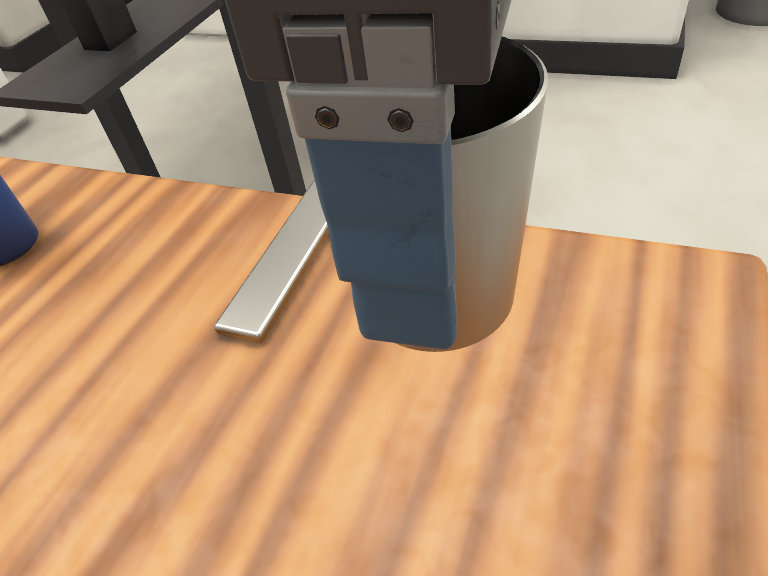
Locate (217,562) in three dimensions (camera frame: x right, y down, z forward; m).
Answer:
(-0.102, 0.167, 0.360)

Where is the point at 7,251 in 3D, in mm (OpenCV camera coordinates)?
(-369, -36, 580)

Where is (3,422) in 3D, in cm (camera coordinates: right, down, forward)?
(-29.2, 10.3, 45.3)

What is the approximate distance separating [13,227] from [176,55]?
2.618 m

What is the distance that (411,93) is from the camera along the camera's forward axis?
4.31 inches

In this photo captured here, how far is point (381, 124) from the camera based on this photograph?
0.378 ft

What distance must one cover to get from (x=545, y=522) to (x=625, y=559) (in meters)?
0.046

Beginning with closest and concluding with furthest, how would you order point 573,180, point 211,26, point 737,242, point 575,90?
point 737,242 < point 573,180 < point 575,90 < point 211,26

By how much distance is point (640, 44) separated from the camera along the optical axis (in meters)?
2.166

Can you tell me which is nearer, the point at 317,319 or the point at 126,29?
the point at 317,319

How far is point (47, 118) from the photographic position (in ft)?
8.402

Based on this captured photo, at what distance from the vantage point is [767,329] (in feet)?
1.427

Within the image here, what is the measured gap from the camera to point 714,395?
0.401 metres

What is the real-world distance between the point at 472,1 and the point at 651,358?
1.274ft

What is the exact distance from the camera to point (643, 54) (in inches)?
85.64

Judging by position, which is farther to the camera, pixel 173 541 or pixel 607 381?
pixel 607 381

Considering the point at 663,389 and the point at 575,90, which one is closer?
the point at 663,389

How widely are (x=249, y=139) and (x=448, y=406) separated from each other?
79.40 inches

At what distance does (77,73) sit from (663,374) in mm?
866

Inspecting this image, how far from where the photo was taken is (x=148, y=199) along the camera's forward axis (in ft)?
2.102

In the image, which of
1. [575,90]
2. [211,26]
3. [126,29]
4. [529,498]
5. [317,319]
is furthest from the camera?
[211,26]

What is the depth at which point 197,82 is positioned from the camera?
2640 millimetres

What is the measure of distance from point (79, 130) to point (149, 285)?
7.452ft
